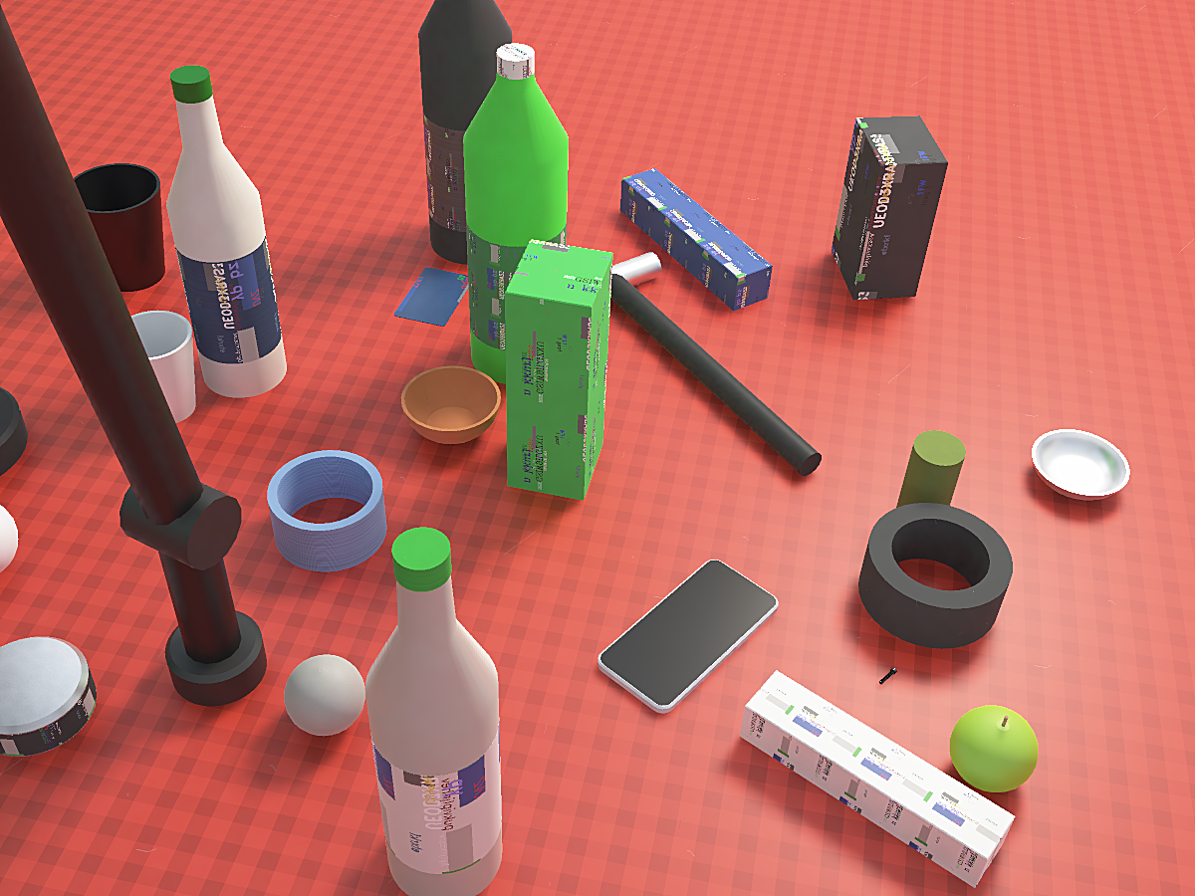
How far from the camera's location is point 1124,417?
1250 millimetres

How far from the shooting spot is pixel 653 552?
1106mm

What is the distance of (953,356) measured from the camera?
130.7 cm

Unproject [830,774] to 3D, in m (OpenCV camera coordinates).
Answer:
(0.161, 0.225, 0.931)

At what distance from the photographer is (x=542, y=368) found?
3.467 feet

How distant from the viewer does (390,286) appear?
1357 millimetres

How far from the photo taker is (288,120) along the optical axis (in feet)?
5.200

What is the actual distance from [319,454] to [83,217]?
43.7cm

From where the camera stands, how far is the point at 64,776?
93.4 centimetres

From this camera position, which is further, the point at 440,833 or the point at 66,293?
the point at 440,833

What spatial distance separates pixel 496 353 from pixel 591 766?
42.6 cm

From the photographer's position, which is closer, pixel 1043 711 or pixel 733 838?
pixel 733 838

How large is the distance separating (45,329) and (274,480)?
365 mm

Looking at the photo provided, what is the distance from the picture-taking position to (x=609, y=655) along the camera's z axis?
101.7 centimetres

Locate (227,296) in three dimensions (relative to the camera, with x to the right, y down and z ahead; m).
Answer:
(-0.315, -0.130, 1.149)

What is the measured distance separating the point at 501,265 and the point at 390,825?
0.514m

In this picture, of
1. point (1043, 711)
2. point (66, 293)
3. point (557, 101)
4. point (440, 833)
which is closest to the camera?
point (66, 293)
